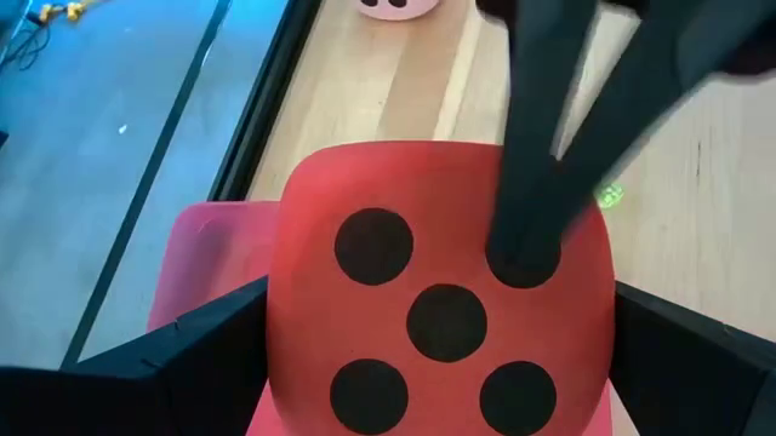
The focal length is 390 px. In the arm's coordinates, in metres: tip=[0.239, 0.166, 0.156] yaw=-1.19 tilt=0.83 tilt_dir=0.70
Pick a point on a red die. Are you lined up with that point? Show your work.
Red die: pixel (443, 316)
Spot straight below the gripper: (427, 290)
Offset right in the picture ≈ 0.008 m
Offset up in the picture ≈ -0.012 m
Picture right, in the arm's axes = (cos(yaw), sin(yaw)) = (cos(-1.19), sin(-1.19)) = (0.372, -0.928)
Picture up, in the arm's axes = (-sin(yaw), cos(yaw)) = (0.928, 0.372)
Move = offset right × picture right + offset up × picture up = 0.008 × (0.372, -0.928) + (-0.012) × (0.928, 0.372) = (-0.008, -0.012) m
Goal = tip + move = (0.239, 0.166) + (-0.008, -0.012) = (0.231, 0.154) m
Length of the move = √((-0.008)² + (-0.012)²) = 0.014 m
Lined up (within 0.02 m)? 0.014 < 0.02, so yes
